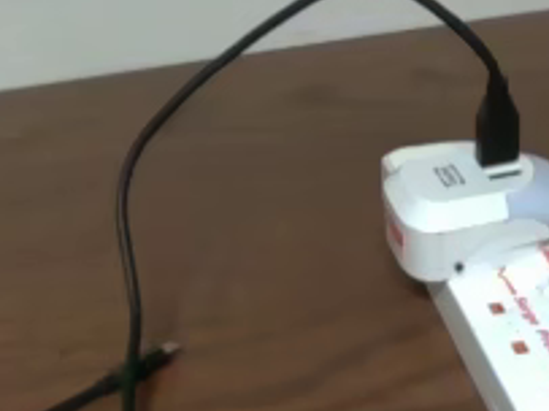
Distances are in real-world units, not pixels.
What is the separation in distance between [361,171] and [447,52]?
15.7 cm

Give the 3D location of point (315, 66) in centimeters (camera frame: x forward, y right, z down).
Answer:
(57.8, 2.7, -9.2)

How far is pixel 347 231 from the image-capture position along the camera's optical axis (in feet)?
1.372

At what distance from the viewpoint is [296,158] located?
48.0 centimetres

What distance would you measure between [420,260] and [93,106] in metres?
0.290

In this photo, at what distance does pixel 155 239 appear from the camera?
0.428m

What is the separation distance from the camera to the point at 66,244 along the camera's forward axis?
0.432 meters

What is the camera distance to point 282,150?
49.1 centimetres

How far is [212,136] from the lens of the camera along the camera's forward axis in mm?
511

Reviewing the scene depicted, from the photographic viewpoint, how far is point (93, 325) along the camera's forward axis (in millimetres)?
379

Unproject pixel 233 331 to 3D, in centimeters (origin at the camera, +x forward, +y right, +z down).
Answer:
(36.6, -1.7, 5.2)

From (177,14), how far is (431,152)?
277mm

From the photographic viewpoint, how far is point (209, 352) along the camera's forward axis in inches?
14.03

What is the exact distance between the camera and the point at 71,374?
0.354 meters

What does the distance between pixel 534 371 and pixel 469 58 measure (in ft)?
1.022

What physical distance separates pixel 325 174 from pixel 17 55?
0.249 metres

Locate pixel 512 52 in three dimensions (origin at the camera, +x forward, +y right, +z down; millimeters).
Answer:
(567, 154, -99)
